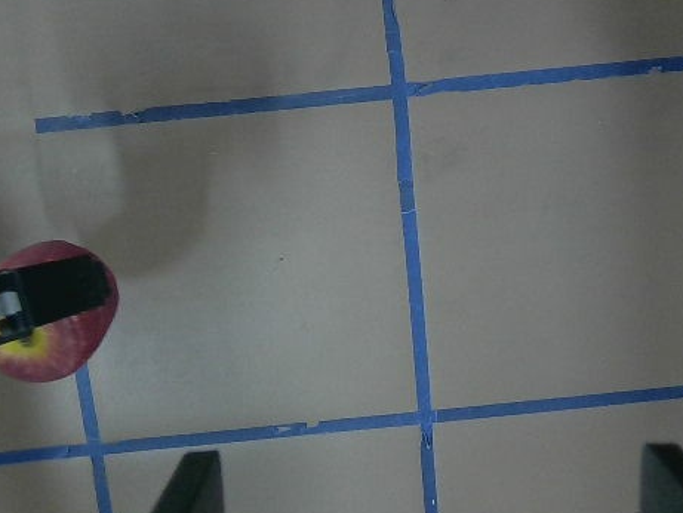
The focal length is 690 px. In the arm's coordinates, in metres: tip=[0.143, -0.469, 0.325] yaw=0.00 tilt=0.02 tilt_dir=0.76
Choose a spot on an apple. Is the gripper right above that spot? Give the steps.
Apple: pixel (58, 347)
Going straight down, the gripper lands at: (386, 252)
Gap right in the picture ≈ -0.180 m
Gap up in the picture ≈ -0.027 m
Picture right, in the arm's axes = (cos(yaw), sin(yaw)) = (cos(0.00), sin(0.00)) = (1.000, 0.000)
Picture up, in the arm's axes = (-sin(yaw), cos(yaw)) = (0.000, 1.000)
Move = gap right × picture right + gap up × picture up = -0.180 × (1.000, 0.000) + (-0.027) × (0.000, 1.000) = (-0.180, -0.027) m
New position = tip + move = (0.143, -0.469) + (-0.180, -0.027) = (-0.037, -0.496) m
Length of the move = √((-0.180)² + (-0.027)²) = 0.182 m
Lined up (within 0.02 m)? 0.182 ≥ 0.02, so no
